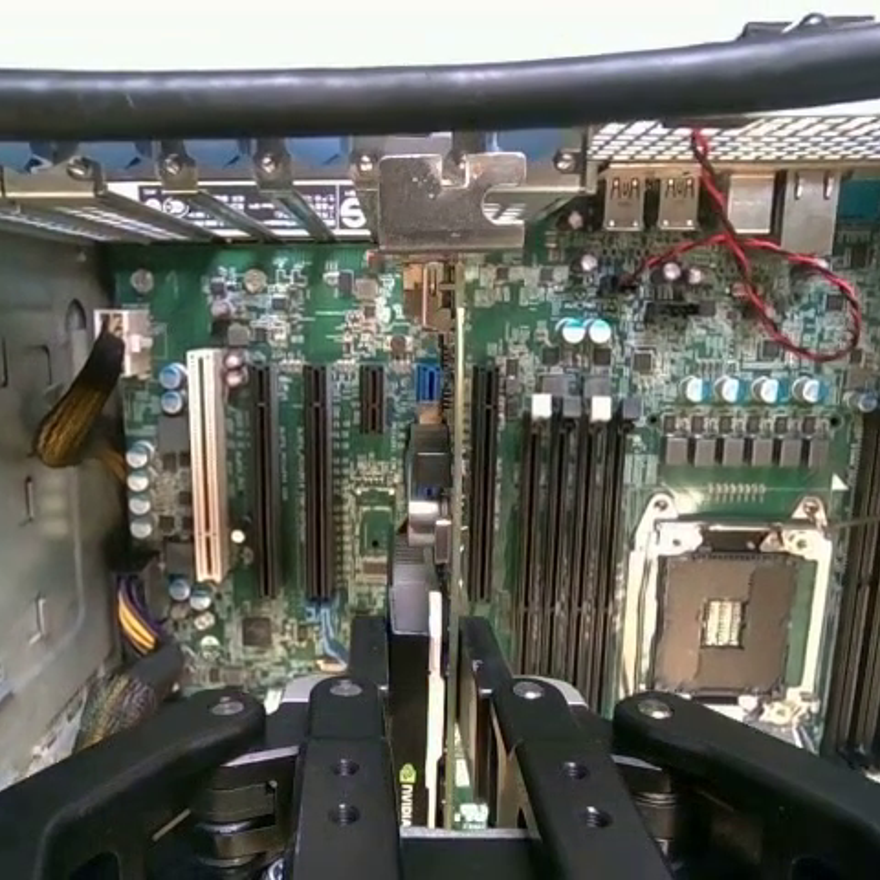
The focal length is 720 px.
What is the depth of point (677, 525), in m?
0.267
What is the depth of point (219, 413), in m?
0.265
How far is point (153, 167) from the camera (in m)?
0.150
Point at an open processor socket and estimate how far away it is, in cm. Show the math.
Location: (736, 624)
Edges: (626, 607), (824, 621)
Apparent size = √((824 − 626)² + (621 − 607)²) = 198 px
Real size ≈ 7.7 cm
Distance = focal length × real size ÷ apparent size = 720 × 7.7 ÷ 198 = 28.0 cm
